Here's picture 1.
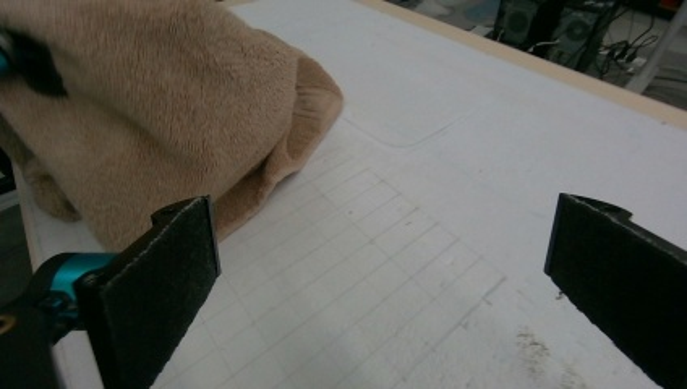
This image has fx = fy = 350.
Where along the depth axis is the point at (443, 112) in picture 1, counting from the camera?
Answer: The point at (443, 112) in picture 1 has a depth from the camera of 35.2 cm.
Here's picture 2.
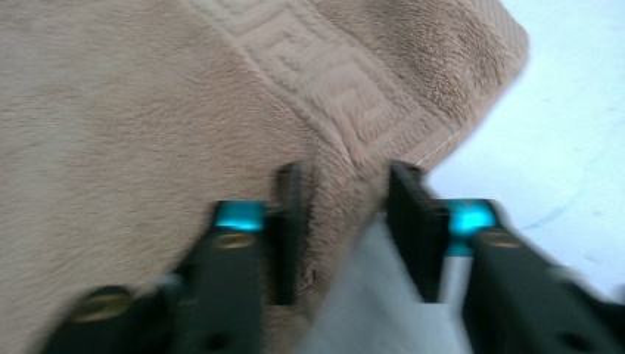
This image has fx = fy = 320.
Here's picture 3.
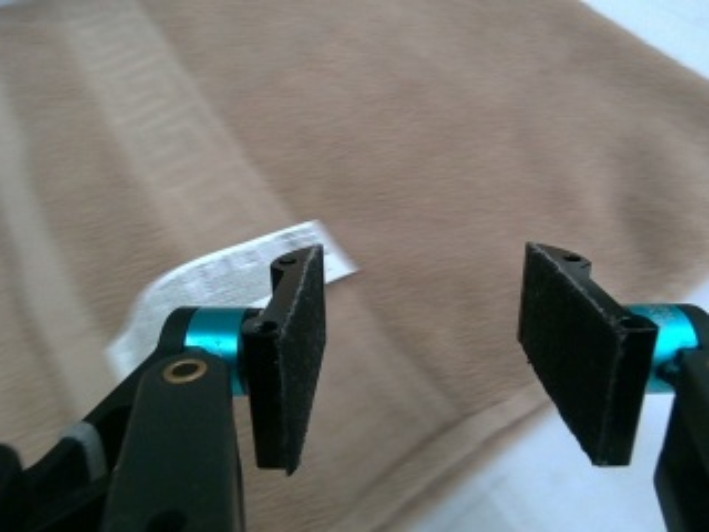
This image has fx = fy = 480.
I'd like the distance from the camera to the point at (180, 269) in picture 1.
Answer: From the lens, the point at (180, 269) in picture 1 is about 7.7 cm away.
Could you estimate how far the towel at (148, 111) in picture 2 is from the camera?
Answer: From where the picture was taken, the towel at (148, 111) in picture 2 is about 13.0 cm away.
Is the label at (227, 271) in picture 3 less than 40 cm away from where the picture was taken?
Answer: Yes.
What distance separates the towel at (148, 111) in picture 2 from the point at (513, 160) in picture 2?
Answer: Going straight from the towel at (148, 111) in picture 2 to the point at (513, 160) in picture 2 covers 14.3 cm.
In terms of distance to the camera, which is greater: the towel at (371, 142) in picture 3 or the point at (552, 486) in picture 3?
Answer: Comparing how far the towel at (371, 142) in picture 3 and the point at (552, 486) in picture 3 are from the camera, the farther is the towel at (371, 142) in picture 3.
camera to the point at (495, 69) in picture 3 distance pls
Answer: The point at (495, 69) in picture 3 sits 23.2 cm from the camera.
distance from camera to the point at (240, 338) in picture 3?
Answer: The camera sees the point at (240, 338) in picture 3 at a depth of 7.8 cm.
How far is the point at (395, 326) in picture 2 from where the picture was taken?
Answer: Along the camera's viewing axis, the point at (395, 326) in picture 2 is 9.5 cm out.
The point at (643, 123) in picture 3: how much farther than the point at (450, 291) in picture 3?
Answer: The difference in camera distance, the point at (643, 123) in picture 3 minus the point at (450, 291) in picture 3, is 3.3 cm.
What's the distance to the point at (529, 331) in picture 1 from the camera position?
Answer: The distance from the camera to the point at (529, 331) in picture 1 comes out to 20.1 cm.
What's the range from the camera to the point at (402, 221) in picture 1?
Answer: Seen from the camera, the point at (402, 221) in picture 1 lies at a depth of 26.1 cm.
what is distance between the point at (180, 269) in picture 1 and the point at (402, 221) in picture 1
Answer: The segment joining the point at (180, 269) in picture 1 and the point at (402, 221) in picture 1 has a length of 20.0 cm.
